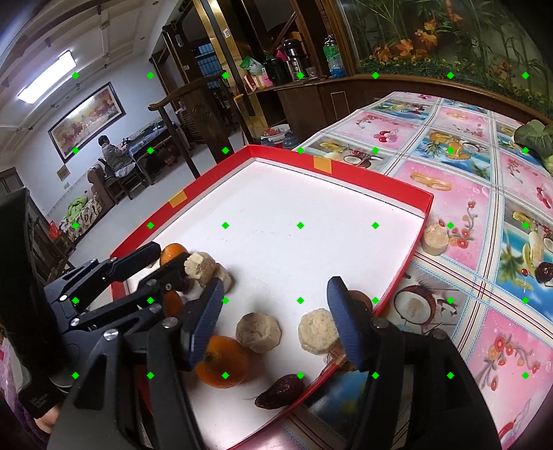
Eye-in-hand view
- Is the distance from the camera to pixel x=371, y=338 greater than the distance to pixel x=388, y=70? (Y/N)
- N
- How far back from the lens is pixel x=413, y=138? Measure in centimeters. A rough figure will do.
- approx. 26 centimetres
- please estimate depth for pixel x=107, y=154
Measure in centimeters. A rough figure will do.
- approx. 263 centimetres
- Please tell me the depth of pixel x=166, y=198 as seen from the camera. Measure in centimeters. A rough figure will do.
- approx. 239 centimetres
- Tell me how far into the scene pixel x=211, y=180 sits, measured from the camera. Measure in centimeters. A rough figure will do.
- approx. 29 centimetres
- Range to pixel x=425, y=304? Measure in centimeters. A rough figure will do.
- approx. 11 centimetres
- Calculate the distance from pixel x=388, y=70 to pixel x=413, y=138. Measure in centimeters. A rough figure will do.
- approx. 110 centimetres
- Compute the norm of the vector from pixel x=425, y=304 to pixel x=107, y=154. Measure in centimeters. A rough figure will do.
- approx. 408 centimetres
